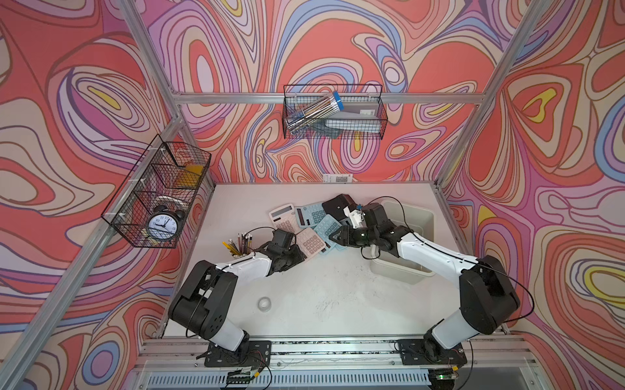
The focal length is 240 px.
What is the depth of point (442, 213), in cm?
112.3
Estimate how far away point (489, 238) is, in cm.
92.2
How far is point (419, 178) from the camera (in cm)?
126.0
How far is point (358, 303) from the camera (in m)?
0.85
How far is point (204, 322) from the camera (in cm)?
44.0
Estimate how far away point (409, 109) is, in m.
0.98
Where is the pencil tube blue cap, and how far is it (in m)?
(331, 105), 0.791 m
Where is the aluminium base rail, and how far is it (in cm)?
(357, 363), 74.1 cm
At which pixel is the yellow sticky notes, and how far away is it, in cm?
(189, 178), 80.4 cm
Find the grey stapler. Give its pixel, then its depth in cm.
(348, 122), 89.5 cm
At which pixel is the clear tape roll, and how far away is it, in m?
(264, 304), 0.845 m
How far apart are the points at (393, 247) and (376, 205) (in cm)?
13.6
